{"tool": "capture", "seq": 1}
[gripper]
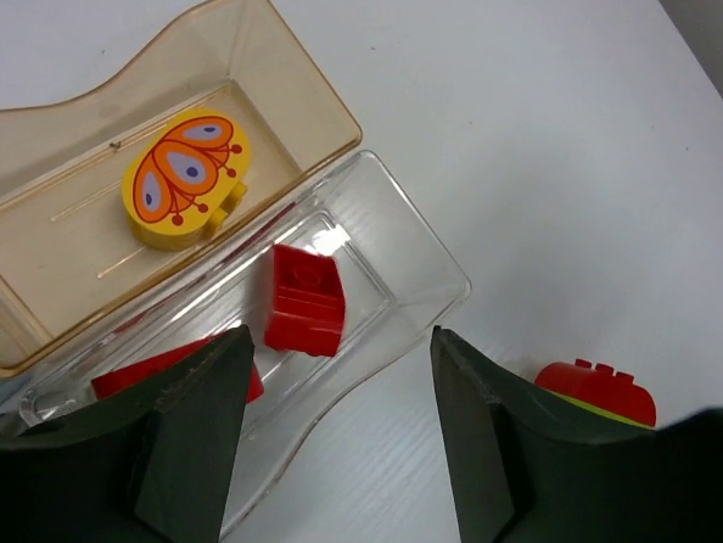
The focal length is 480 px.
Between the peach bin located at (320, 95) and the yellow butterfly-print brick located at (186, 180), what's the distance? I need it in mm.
107 millimetres.
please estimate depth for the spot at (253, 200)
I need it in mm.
245 millimetres.
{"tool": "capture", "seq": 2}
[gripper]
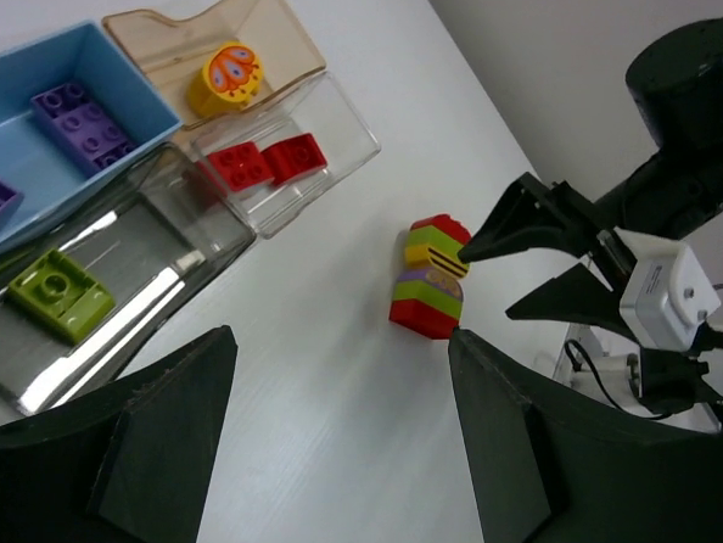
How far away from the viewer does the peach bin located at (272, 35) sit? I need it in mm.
415 millimetres.
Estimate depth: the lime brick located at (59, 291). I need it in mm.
270 millimetres.
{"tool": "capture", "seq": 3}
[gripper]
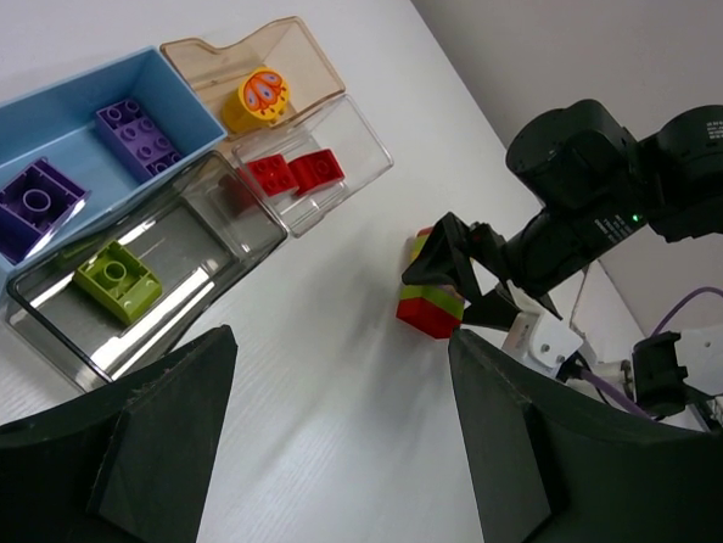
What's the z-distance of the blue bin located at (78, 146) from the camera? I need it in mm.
332 millimetres.
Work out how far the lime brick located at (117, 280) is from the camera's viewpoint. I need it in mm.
302 millimetres.
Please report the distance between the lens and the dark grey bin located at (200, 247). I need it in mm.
374 millimetres.
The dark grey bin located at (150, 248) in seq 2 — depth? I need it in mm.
330 millimetres.
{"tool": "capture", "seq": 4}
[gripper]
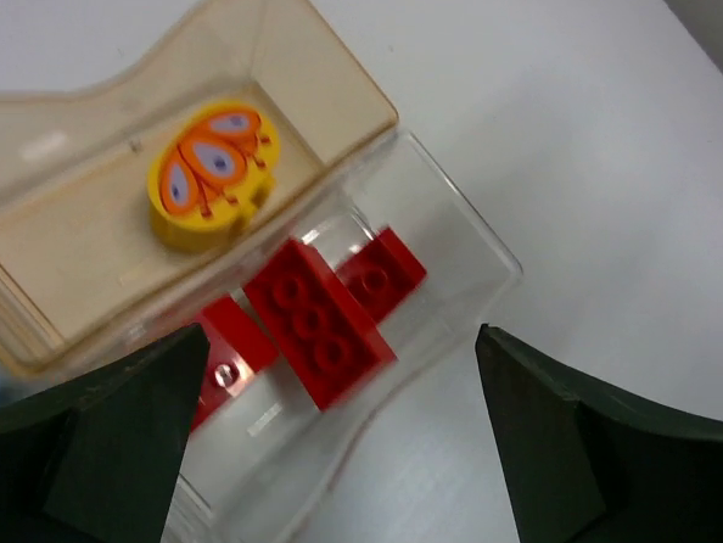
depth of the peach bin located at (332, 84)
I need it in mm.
266 millimetres.
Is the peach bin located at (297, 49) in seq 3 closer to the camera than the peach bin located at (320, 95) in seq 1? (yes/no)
No.
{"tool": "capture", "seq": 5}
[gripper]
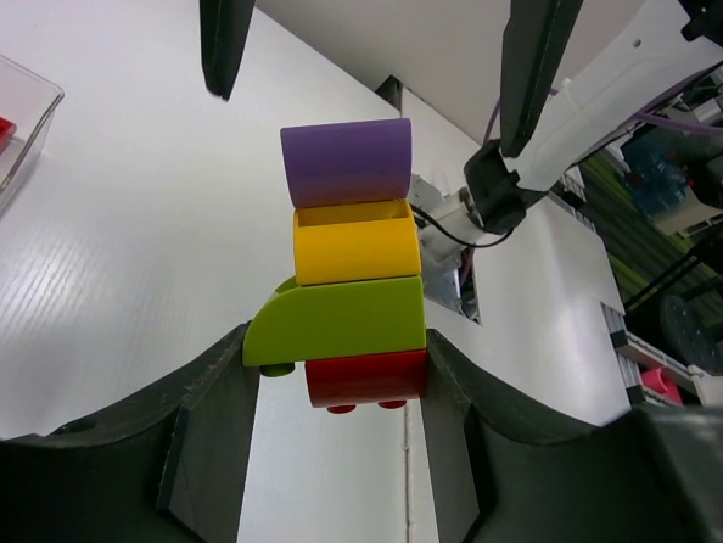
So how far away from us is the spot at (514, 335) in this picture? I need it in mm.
665 millimetres.
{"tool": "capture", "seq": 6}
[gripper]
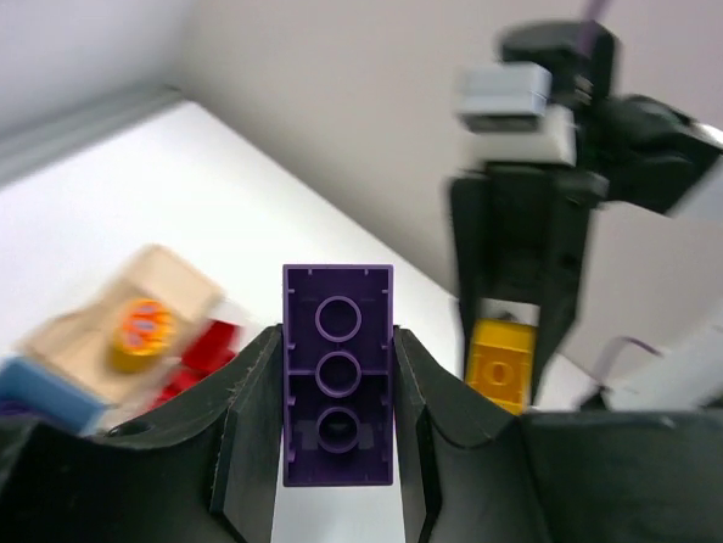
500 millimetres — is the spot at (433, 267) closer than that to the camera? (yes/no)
No.
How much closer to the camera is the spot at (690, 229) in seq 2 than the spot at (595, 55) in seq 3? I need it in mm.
386 millimetres.
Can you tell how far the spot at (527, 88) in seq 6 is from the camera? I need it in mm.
230 millimetres.
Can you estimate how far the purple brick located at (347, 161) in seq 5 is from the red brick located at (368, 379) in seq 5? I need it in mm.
57 millimetres.
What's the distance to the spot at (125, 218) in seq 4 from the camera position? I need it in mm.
207 millimetres.
